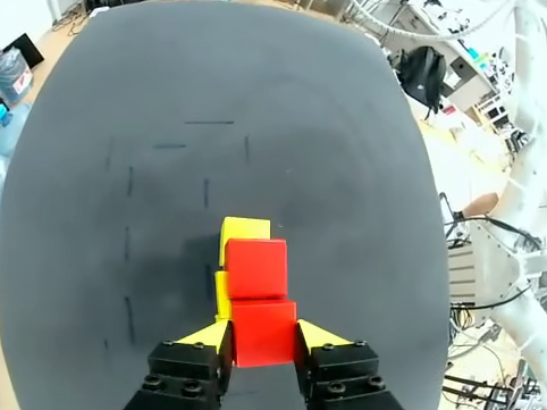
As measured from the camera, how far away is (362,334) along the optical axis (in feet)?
0.798

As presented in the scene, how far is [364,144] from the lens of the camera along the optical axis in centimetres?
33.1

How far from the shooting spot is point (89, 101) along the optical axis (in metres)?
0.233

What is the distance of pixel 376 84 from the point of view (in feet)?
1.320

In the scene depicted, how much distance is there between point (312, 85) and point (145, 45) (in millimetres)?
280

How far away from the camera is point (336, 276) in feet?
0.838

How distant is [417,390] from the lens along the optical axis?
0.784ft

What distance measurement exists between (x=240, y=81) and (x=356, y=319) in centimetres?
34.6

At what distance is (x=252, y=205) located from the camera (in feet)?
0.829

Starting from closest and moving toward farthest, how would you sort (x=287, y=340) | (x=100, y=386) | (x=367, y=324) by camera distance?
(x=287, y=340), (x=100, y=386), (x=367, y=324)

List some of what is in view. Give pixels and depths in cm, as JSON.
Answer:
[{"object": "red cube", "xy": [263, 333], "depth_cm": 9.9}]

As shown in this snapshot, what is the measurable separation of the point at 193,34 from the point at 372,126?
337 millimetres

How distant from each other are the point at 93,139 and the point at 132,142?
0.057 meters

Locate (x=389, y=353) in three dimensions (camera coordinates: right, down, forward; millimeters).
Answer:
(159, 192, 245)

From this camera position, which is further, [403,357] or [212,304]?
[403,357]

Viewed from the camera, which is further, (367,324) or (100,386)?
(367,324)

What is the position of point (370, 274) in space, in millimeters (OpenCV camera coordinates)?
(121, 83, 270)

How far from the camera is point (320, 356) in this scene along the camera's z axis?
0.073m
